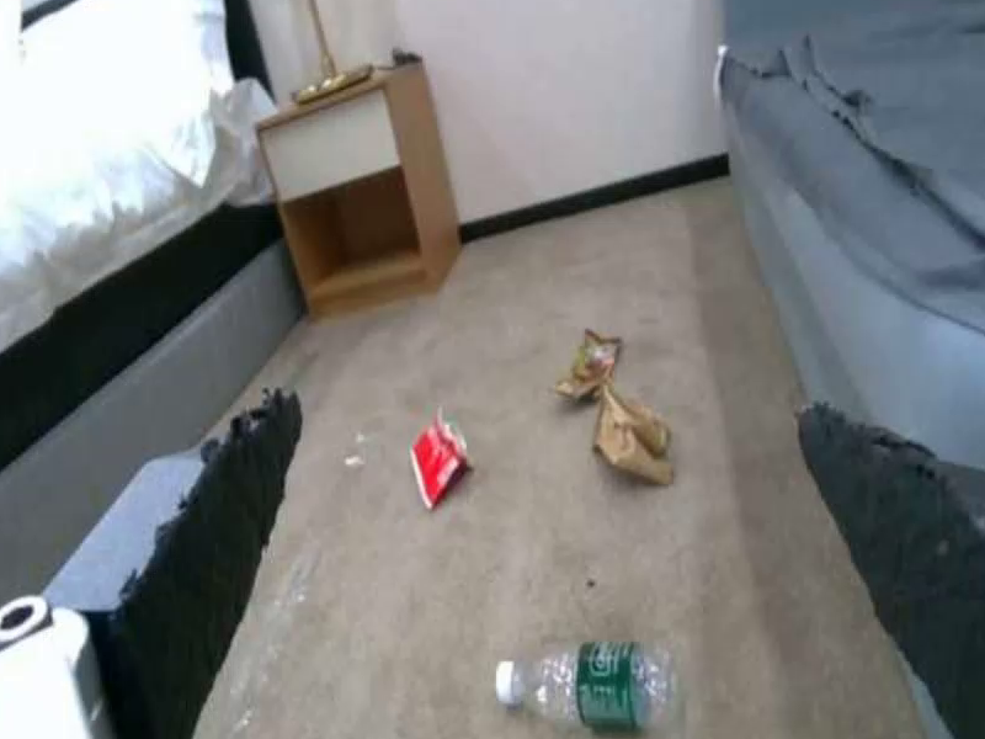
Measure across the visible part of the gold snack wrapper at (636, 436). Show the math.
Actual span ≈ 8.8 cm
Edge pixels: (617, 467), (652, 411)
Apparent span = √((652 − 617)² + (467 − 411)²) = 66 px
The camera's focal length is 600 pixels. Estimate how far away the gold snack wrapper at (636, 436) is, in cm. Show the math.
Depth = focal length × actual span ÷ apparent span = 600 × 8.8 ÷ 66 = 80.0 cm
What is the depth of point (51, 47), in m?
1.802
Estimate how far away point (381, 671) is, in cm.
73.3
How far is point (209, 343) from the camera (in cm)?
142.7
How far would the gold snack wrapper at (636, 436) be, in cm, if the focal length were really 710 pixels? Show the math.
Depth = focal length × actual span ÷ apparent span = 710 × 8.8 ÷ 66 = 94.7 cm
